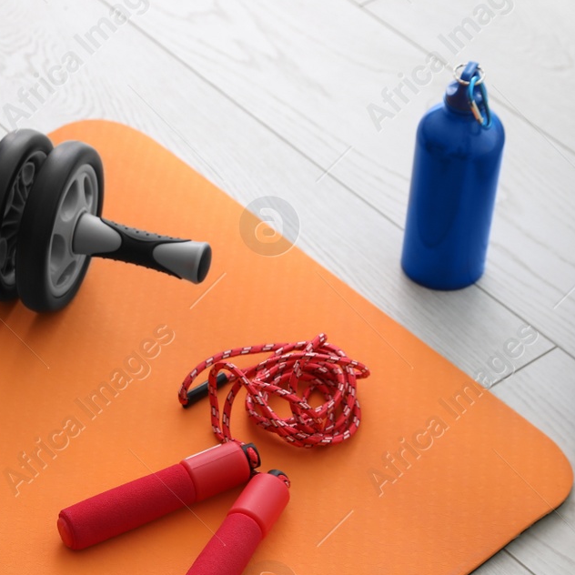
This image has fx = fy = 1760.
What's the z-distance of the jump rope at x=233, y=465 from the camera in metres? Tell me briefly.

Around 1.18 metres.

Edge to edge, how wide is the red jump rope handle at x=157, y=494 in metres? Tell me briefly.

0.03 metres wide.

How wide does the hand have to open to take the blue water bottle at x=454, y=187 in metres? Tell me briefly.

About 0.06 metres, judging by the image.

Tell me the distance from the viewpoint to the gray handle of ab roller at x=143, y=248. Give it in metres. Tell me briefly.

I'd estimate 1.25 metres.

